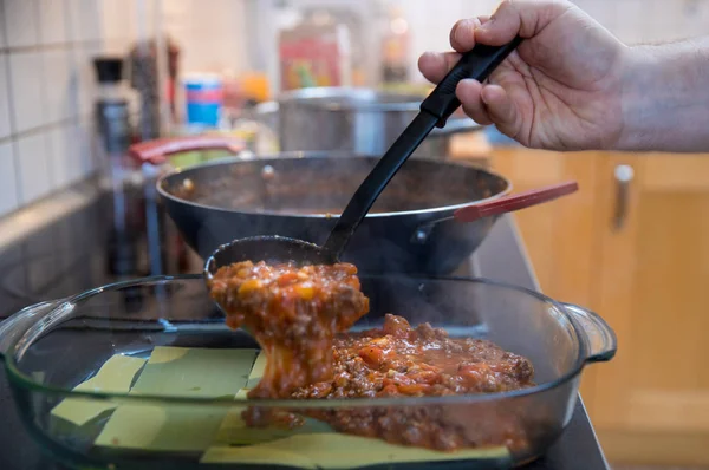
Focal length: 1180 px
Operator: Tell which is farther away: the stainless steel pot at pixel (352, 121) or the ladle at pixel (375, 178).
Robot: The stainless steel pot.
